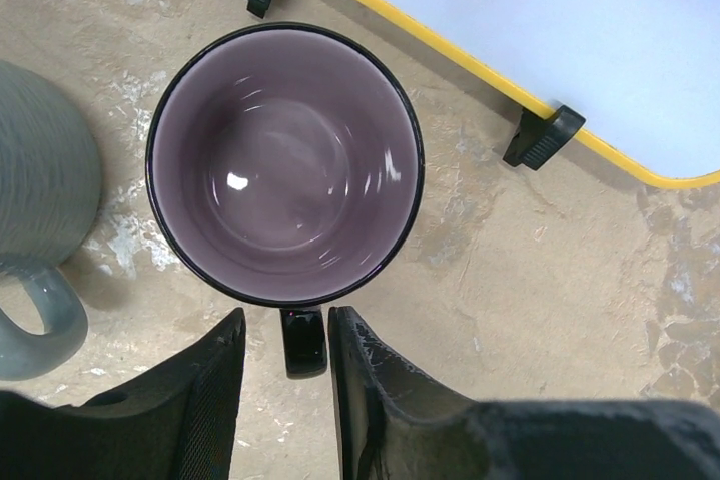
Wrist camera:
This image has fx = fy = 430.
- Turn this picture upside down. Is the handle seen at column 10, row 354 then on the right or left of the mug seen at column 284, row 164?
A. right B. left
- A.
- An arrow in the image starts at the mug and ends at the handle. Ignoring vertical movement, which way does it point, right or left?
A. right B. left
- B.
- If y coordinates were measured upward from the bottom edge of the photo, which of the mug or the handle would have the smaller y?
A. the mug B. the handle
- B.
